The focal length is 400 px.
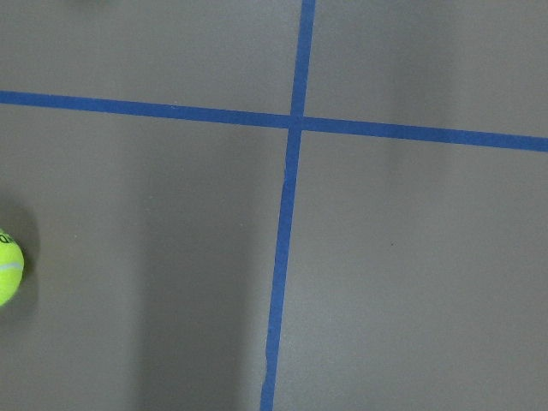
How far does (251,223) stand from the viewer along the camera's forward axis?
306 mm

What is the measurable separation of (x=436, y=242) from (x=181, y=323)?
0.680 feet

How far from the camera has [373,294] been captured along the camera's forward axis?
30.4 cm

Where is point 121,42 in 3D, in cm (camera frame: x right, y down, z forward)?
(-11.8, -12.5, 30.4)

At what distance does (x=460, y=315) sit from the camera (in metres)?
0.300

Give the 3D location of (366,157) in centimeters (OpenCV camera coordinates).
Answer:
(6.9, -3.5, 29.7)

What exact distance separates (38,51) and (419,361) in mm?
383

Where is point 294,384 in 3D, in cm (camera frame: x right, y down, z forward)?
(1.6, 14.3, 31.2)

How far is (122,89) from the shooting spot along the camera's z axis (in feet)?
1.006

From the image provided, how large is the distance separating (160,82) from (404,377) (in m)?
0.296

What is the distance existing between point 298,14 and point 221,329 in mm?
248

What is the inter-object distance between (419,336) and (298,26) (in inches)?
9.94

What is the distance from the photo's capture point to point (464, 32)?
11.26 inches

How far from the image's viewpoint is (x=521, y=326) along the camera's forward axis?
11.73 inches

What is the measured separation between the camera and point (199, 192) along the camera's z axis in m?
0.307

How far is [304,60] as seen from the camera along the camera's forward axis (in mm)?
296

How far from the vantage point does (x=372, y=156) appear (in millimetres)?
297

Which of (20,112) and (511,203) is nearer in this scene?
(511,203)

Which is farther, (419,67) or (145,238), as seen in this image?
(145,238)

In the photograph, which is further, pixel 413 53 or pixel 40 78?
pixel 40 78

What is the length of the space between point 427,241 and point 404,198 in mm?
38
